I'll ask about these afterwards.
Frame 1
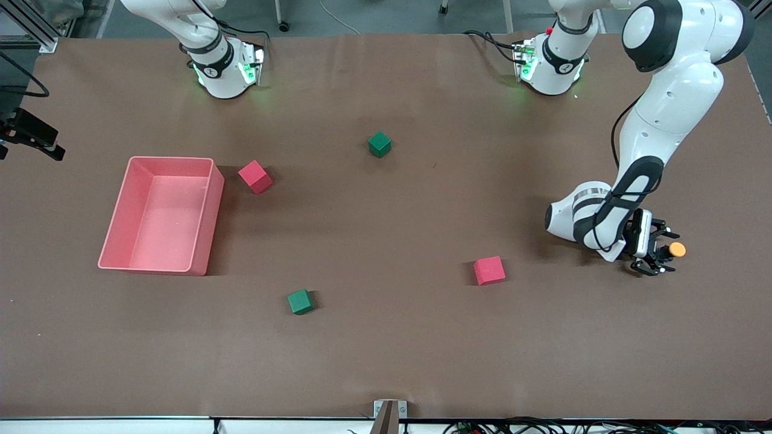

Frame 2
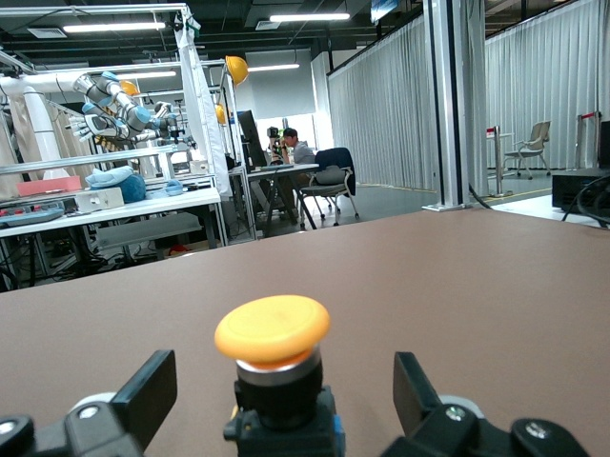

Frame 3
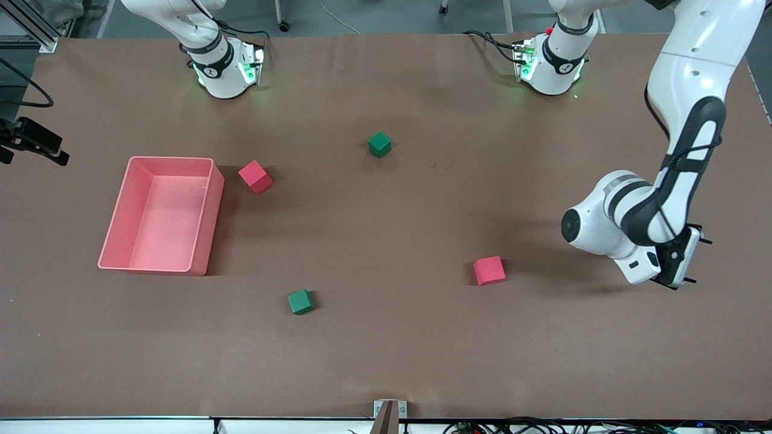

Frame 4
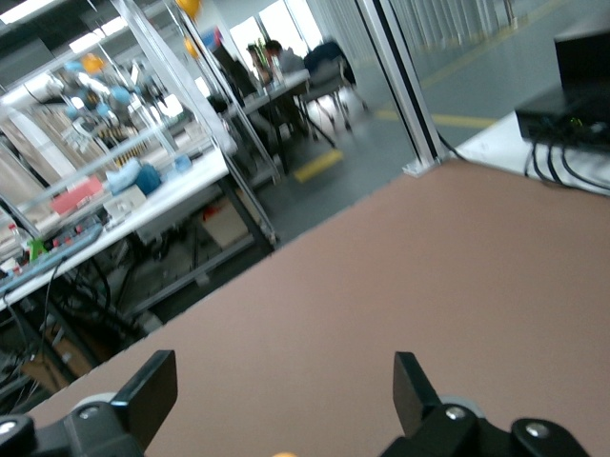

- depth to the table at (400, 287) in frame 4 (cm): 43.0
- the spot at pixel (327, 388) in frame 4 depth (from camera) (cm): 36.4
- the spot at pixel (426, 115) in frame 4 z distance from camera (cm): 60.2
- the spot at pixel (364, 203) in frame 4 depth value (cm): 63.3
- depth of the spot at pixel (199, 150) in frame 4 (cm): 238.6
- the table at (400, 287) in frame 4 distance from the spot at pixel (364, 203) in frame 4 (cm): 23.3
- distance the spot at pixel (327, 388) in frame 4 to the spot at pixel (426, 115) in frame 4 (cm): 45.5
